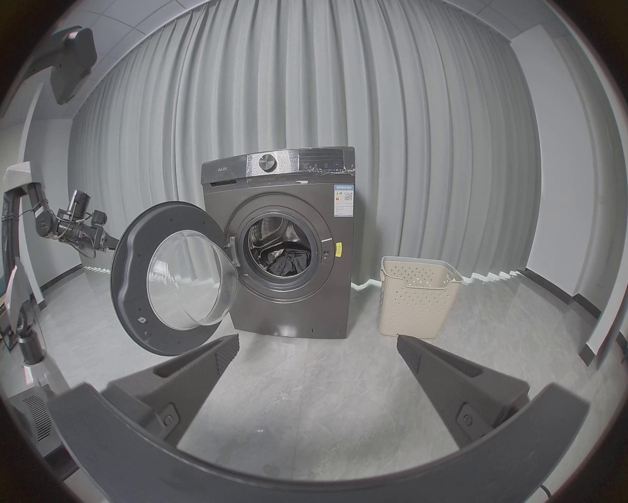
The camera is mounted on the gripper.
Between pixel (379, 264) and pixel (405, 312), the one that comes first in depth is pixel (405, 312).
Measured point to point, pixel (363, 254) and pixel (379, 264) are 17 centimeters apart.
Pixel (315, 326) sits 75 centimeters from the camera.
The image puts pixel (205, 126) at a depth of 93 centimeters.
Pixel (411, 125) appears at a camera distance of 86 centimeters.
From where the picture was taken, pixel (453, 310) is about 88 centimeters away.
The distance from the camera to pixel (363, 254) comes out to 118 centimeters.
